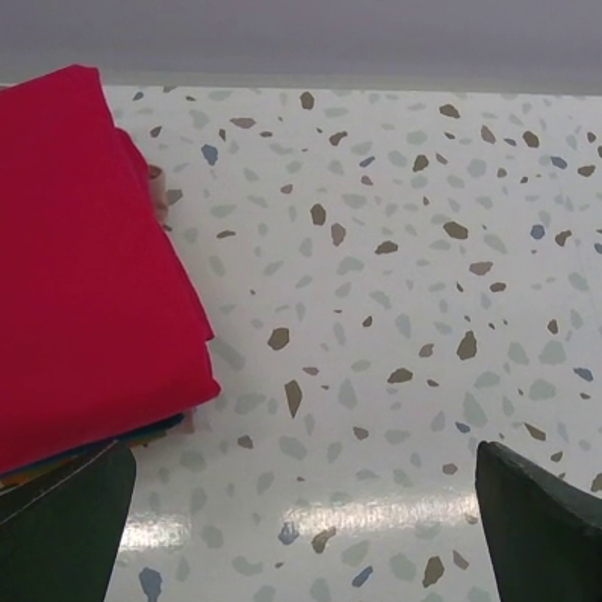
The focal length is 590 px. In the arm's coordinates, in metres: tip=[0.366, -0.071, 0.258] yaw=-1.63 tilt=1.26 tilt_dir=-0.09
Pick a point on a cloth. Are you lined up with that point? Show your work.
Cloth: at (27, 322)
Where the gripper would land if lowered vertically: (279, 552)
Error right in the picture ≈ -0.132 m
Error up in the picture ≈ 0.097 m
Picture right, in the arm's axes = (cos(yaw), sin(yaw)) = (cos(-1.63), sin(-1.63)) = (-0.059, -0.998)
Picture up, in the arm's axes = (-sin(yaw), cos(yaw)) = (0.998, -0.059)
Move = error right * picture right + error up * picture up = -0.132 * (-0.059, -0.998) + 0.097 * (0.998, -0.059) = (0.105, 0.126) m
New position = tip + move = (0.366, -0.071) + (0.105, 0.126) = (0.471, 0.055) m
Distance to move = sqrt(0.105^2 + 0.126^2) = 0.164 m
Lined up (within 0.02 m)? 0.164 >= 0.02, so no
